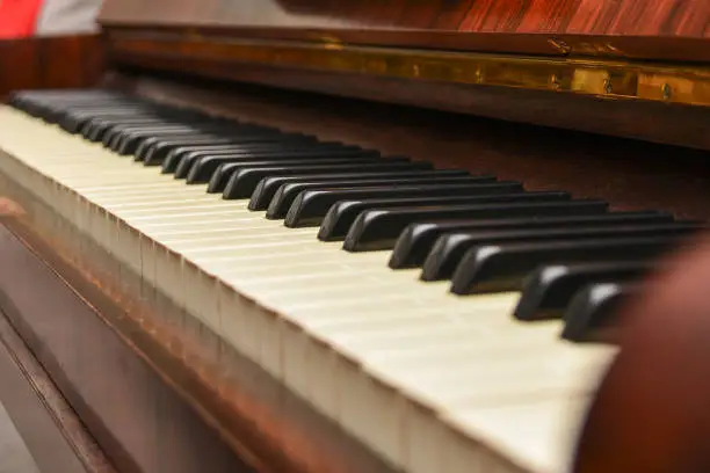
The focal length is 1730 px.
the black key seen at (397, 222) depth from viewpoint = 22.1in
